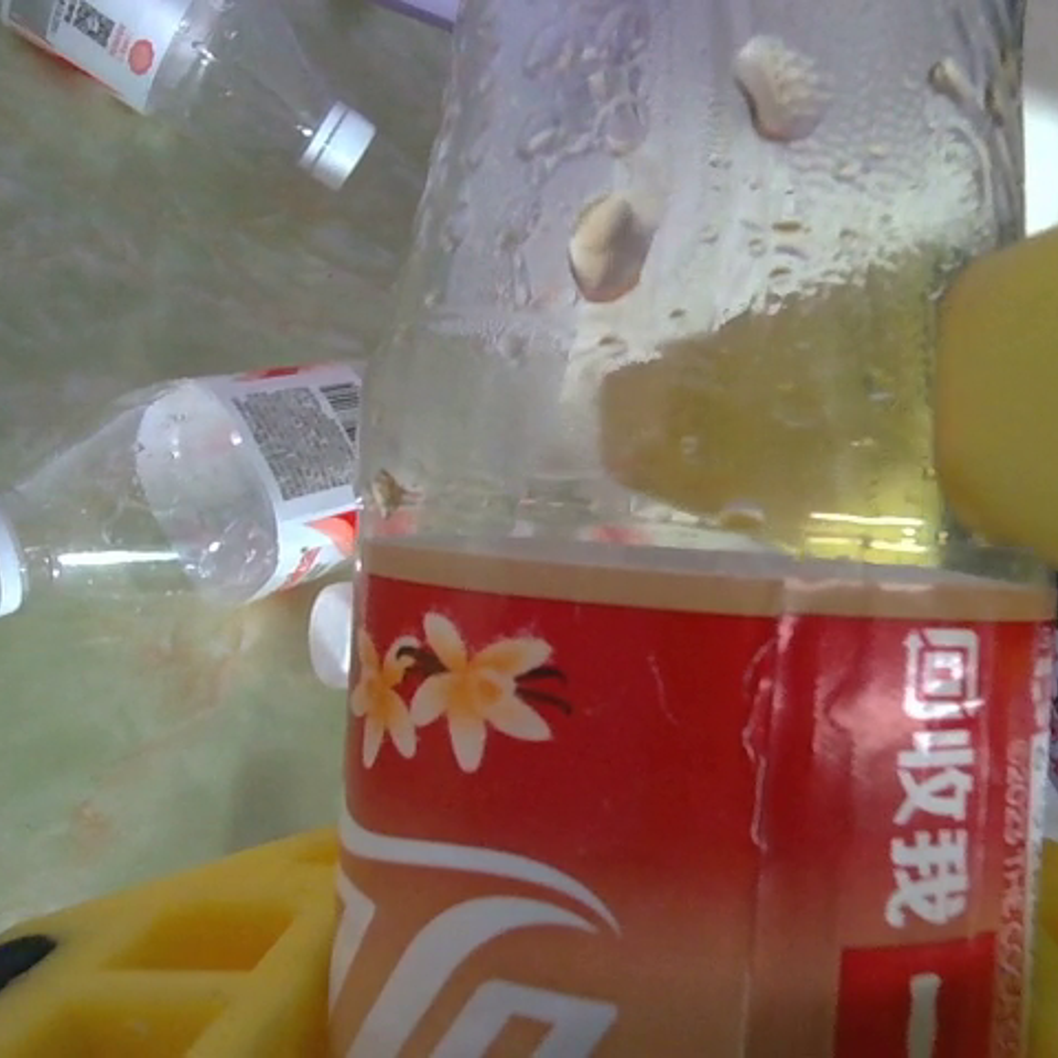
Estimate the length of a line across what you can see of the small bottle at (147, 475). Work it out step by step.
Real size: about 5.4 cm
Endpoints: (139, 390), (160, 592)
Size in the image = sqrt((160 - 139)^2 + (592 - 390)^2) = 203 px
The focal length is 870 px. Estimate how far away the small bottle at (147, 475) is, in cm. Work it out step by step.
Distance from the camera = focal length * real size / size in the image = 870 * 5.4 / 203 = 23.1 cm
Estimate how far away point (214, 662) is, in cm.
25.7
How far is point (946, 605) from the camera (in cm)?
4.9
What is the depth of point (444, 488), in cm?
6.1
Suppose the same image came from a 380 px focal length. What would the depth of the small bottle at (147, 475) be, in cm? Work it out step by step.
Distance from the camera = focal length * real size / size in the image = 380 * 5.4 / 203 = 10.1 cm
